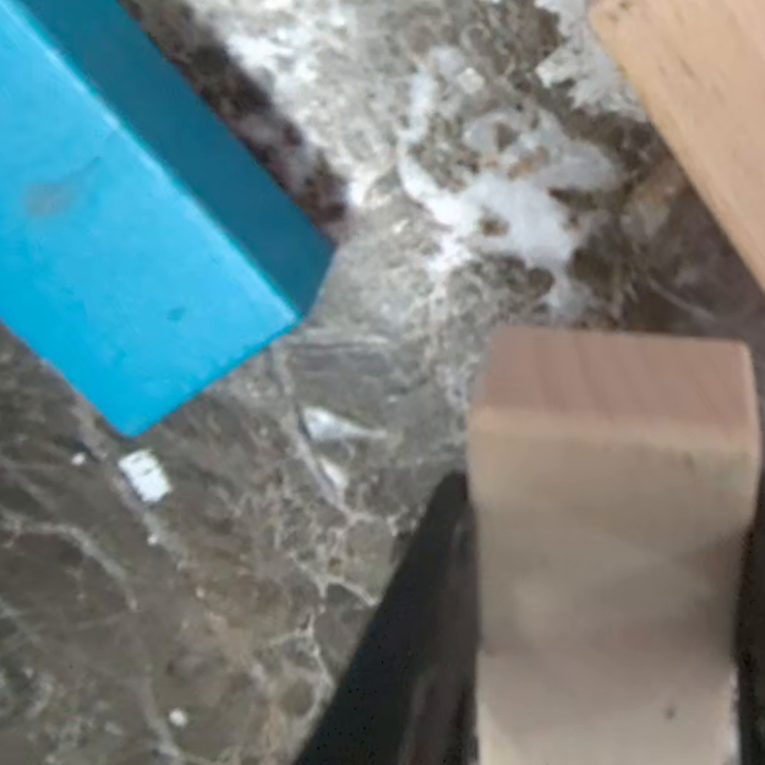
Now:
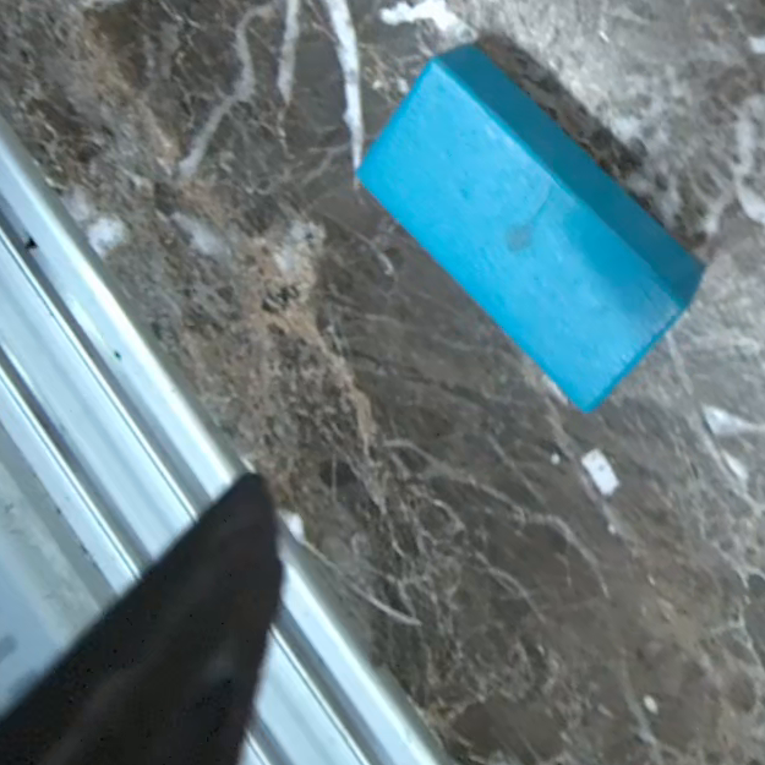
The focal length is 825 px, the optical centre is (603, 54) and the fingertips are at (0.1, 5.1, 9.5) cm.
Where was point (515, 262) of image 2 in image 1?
[37, 228]
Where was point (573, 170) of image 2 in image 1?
[152, 113]
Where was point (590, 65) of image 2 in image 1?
out of view
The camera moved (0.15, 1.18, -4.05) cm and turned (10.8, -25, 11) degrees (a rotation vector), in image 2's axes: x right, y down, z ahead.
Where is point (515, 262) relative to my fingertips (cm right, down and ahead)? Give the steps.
Same point in image 1: (37, 228)
Lens distortion: small
With the camera's turn undone = (37, 228) rotated by (-10.8, 25, -11) degrees = (496, 421)
Shift in y = 421 - 262 = 159 px
Pixels from centre = 421 - 54 = 367 px
Depth = (focal length × move down - pixels from centre × move ahead) / shift = (825 × 1.18 - 367 × (-4.05)) / 159 = (973.5 - (-1486.35)) / 159 = 2459.85 / 159 = 15.5 cm
Right of the camera ≈ -1.7 cm
Down from the camera ≈ 3.6 cm
From the fingertips = (right, down, depth) - fingertips = (-1.7, 3.6, 15.5) - (0.1, 5.1, 9.5) = (-1.8, -1.5, 6.0) cm
Would closing now pinch that exact spot? no
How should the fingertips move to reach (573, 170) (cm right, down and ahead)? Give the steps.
Same point in image 1: (152, 113)
Lens distortion: small
With the camera's turn undone = (152, 113) rotated by (-10.8, 25, -11) degrees = (572, 304)
Shift in y = 304 - 170 = 134 px
Pixels from centre = 304 - 54 = 250 px
Depth = (focal length × move down - pixels from centre × move ahead) / shift = (825 × 1.18 - 250 × (-4.05)) / 134 = (973.5 - (-1012.5)) / 134 = 1986 / 134 = 14.8 cm
Right of the camera ≈ -0.5 cm
Down from the camera ≈ 1.9 cm
From the fingertips = (right, down, depth) - fingertips = (-0.5, 1.9, 14.8) - (0.1, 5.1, 9.5) = (-0.6, -3.2, 5.3) cm
Would closing now pinch that exact spot? no
